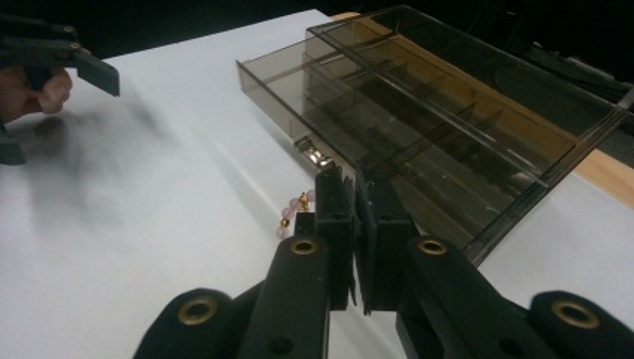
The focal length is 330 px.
### Estimate how far from the lens the open drawer located at (389, 127) is. Answer in mm.
approx. 256 mm

### What is the true 3D distance from the open drawer located at (389, 127) to the surface at (595, 33) in mm?
approx. 2092 mm

### What depth would a depth sensor at the camera report for the surface at (554, 84) in mm?
approx. 272 mm

### Which is more close to camera, the surface at (467, 180) or the surface at (361, 26)?
the surface at (467, 180)

